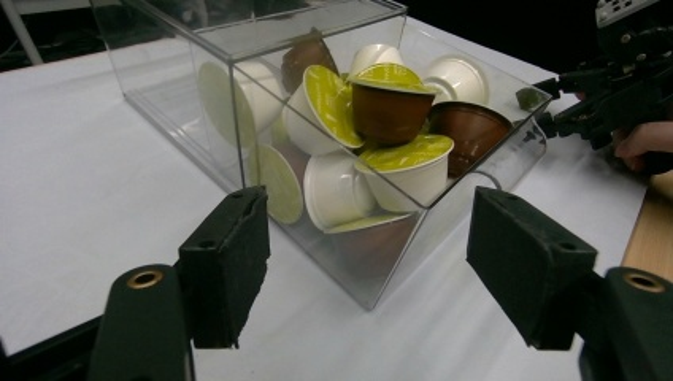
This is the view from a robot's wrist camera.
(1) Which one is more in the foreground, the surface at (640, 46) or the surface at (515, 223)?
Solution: surface at (515, 223)
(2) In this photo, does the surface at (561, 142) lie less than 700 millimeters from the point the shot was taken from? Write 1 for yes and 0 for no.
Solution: 1
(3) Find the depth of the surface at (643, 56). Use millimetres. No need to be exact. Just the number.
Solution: 245
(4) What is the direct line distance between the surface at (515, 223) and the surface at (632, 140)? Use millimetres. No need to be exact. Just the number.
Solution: 285
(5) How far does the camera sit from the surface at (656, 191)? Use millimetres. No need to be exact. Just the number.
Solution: 309
